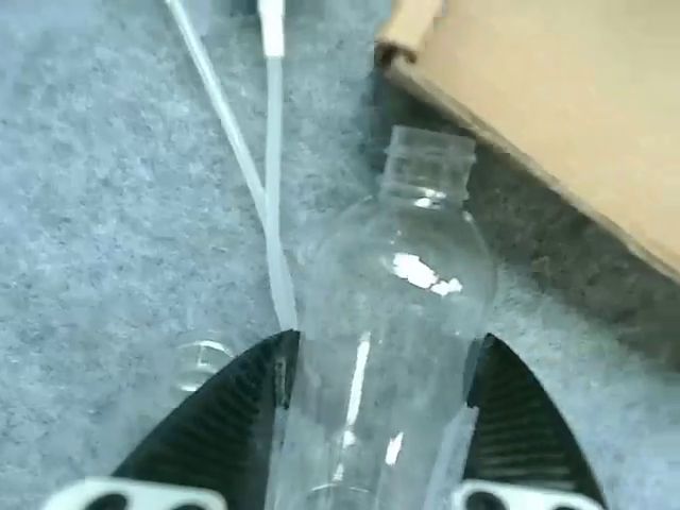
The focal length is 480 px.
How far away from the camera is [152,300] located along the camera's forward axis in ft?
0.43

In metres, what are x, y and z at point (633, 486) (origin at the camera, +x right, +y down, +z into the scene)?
(0.085, 0.069, 0.144)

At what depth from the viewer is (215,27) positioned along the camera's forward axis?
110 millimetres

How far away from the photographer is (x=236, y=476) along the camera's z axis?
83 millimetres

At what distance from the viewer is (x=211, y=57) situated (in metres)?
0.11

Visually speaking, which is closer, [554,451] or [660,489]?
[554,451]

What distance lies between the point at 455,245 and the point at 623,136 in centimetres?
4.7

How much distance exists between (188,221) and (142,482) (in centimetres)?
6.8

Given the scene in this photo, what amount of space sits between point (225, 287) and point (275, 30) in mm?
66

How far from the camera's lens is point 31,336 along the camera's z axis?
13.7cm

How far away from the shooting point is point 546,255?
12.3 cm

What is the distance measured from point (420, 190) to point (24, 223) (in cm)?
10.3

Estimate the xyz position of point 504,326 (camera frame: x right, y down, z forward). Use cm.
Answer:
(4.1, 1.9, 12.9)

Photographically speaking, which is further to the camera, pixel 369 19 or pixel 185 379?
pixel 185 379

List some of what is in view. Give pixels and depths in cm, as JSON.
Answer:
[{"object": "uncapped bottle", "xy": [425, 267], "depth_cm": 11.2}]

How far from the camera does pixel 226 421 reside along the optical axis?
3.65 inches

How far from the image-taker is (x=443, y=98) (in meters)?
0.07

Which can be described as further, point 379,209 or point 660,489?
point 660,489
